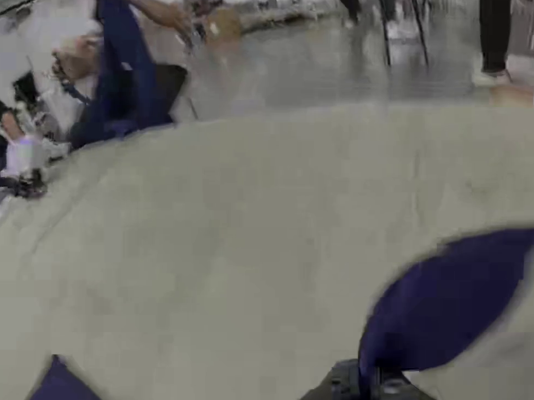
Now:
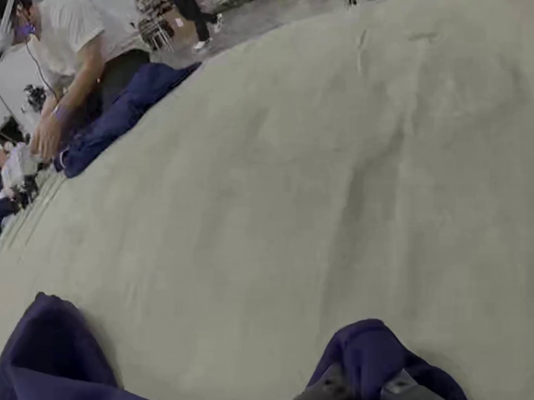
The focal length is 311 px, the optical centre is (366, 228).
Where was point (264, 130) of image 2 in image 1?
[297, 276]
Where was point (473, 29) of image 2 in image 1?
[527, 190]
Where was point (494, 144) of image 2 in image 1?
[531, 379]
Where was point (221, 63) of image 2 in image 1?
[251, 125]
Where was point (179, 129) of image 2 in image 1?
[195, 211]
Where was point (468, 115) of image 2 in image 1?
[513, 334]
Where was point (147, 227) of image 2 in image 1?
[154, 348]
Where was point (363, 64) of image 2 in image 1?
[412, 213]
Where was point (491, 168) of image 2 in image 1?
out of view
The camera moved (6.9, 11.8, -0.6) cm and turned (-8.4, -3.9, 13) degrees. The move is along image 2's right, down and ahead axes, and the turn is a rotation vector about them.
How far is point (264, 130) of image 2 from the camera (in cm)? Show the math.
In image 1: (297, 276)
Lens distortion: too large to triangulate
Depth by eye ≈ 31.0 cm
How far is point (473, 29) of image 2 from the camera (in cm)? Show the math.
In image 1: (527, 190)
Lens distortion: too large to triangulate
Depth by eye ≈ 35.3 cm
